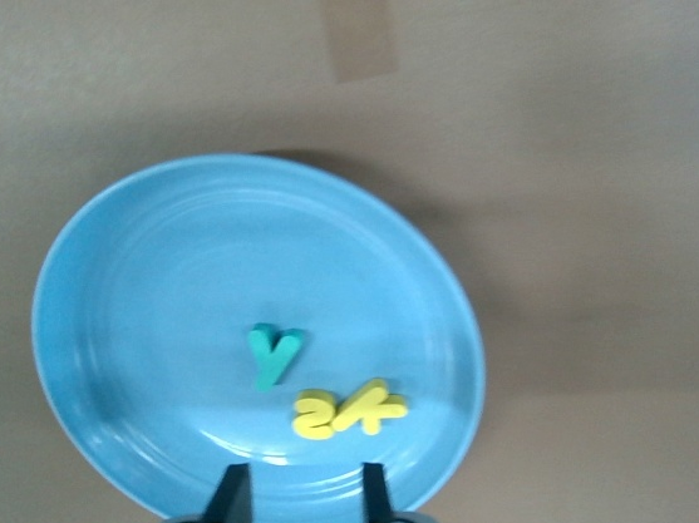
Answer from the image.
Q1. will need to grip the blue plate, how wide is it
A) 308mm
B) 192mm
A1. B

